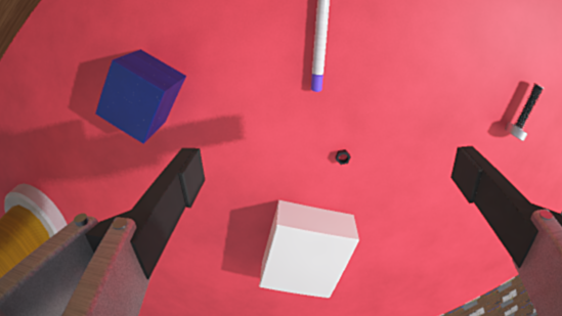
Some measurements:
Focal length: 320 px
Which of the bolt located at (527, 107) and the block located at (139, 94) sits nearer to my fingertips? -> The block sits closer.
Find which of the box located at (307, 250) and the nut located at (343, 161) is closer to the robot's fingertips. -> Pretty sure it's the nut.
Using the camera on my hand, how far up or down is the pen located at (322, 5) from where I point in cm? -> 6.2 cm up in the wrist view.
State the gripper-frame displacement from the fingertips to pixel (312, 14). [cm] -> 0.7 cm left, 5.6 cm up and 9.0 cm forward, relative to the hand.
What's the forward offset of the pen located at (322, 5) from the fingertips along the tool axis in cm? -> 8.2 cm ahead.
